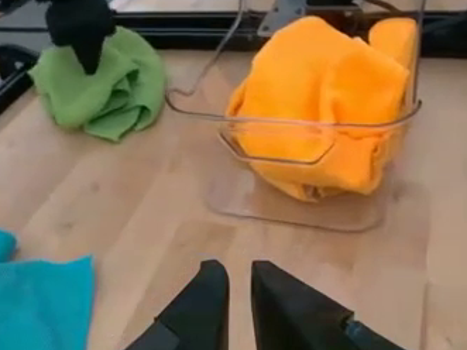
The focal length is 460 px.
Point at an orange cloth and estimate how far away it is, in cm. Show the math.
Pixel: (323, 79)
Opposite edges: (280, 188), (358, 39)
Size in pixels = √((358 − 280)² + (188 − 39)²) = 168 px
Actual size ≈ 13.3 cm
Distance = focal length × actual size ÷ size in pixels = 460 × 13.3 ÷ 168 = 36.4 cm
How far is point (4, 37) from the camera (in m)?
3.262
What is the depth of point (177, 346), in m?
0.066
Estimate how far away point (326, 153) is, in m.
0.335
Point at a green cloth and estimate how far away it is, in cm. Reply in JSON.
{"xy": [103, 103], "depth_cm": 49.7}
